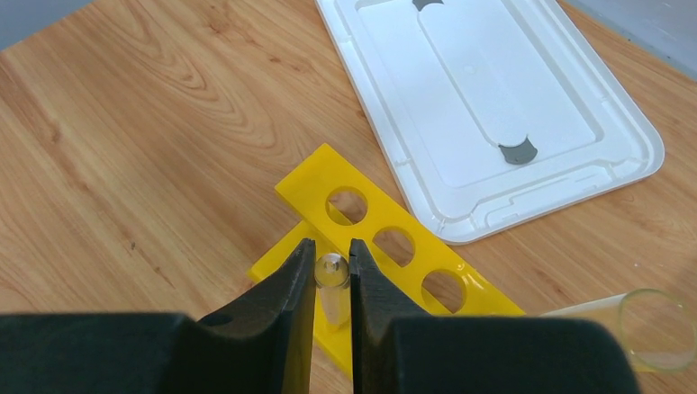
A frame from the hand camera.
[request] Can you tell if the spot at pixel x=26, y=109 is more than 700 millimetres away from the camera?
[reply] No.
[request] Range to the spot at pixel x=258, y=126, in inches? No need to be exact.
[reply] About 13 inches from the camera.
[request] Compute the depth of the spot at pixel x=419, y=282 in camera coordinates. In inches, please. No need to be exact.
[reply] Estimated at 7 inches.
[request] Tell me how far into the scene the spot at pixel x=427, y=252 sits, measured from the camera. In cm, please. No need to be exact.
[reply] Maybe 19 centimetres.
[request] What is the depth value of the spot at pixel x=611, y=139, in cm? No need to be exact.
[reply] Around 32 centimetres.
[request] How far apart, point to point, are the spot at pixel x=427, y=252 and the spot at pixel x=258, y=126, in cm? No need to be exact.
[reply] Roughly 19 centimetres in a straight line.
